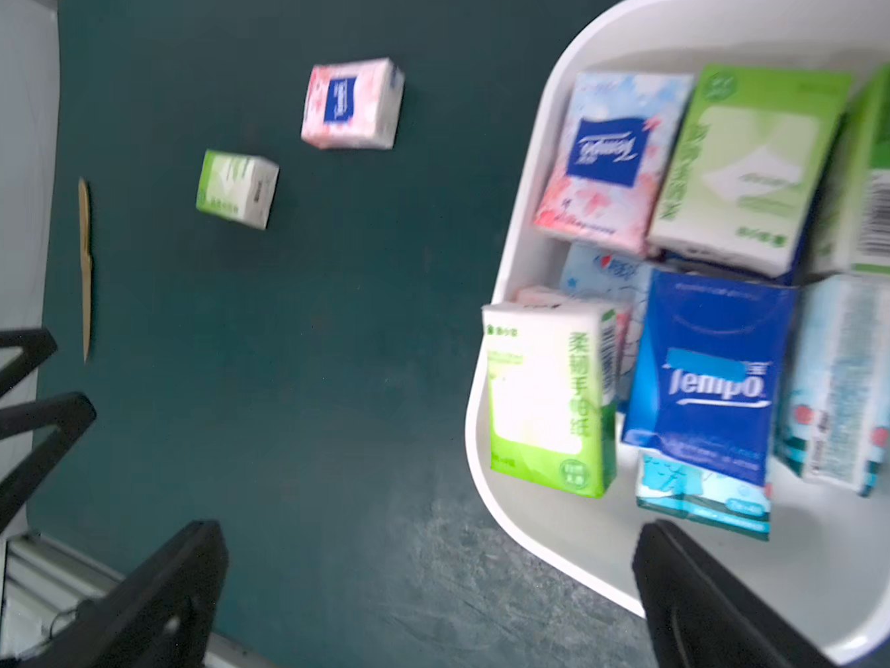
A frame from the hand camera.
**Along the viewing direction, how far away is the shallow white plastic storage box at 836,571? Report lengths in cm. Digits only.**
17.4

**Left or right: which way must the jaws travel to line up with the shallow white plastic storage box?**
right

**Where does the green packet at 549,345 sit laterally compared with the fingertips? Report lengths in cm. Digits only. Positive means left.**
-5.1

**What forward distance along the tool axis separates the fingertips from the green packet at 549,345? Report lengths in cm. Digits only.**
9.7

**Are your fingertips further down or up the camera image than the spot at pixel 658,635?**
up

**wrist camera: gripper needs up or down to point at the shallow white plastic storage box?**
down

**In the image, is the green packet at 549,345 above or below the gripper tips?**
above

